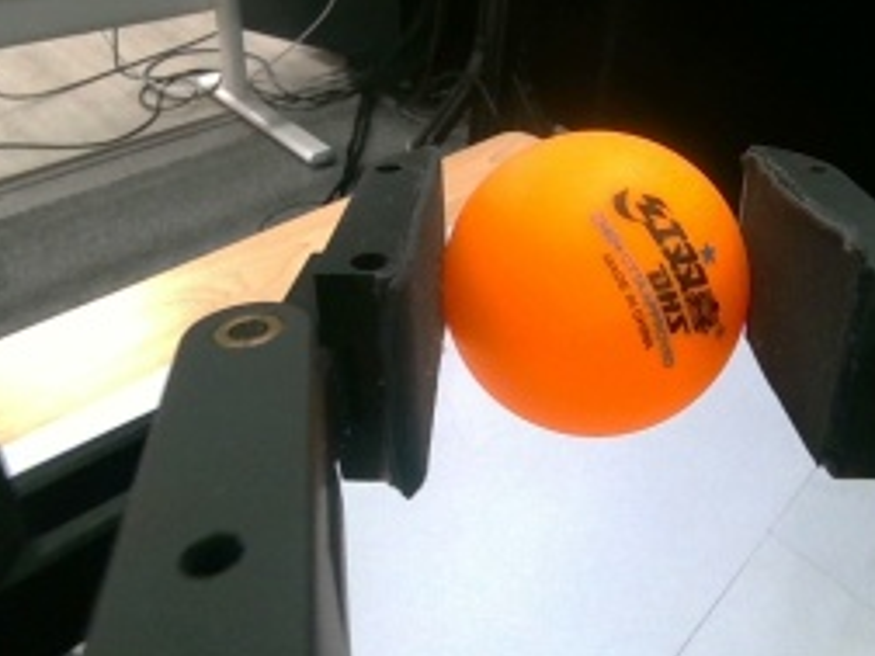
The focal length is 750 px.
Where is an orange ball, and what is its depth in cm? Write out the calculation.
Position in the image: (592, 255)
Edges: (488, 391), (704, 175)
Span in the image = sqrt((704 - 488)^2 + (391 - 175)^2) = 305 px
True span: about 4.4 cm
Depth = focal length * true span / span in the image = 750 * 4.4 / 305 = 10.8 cm
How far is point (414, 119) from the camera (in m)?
2.104
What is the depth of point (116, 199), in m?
1.630
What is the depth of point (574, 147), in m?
0.107
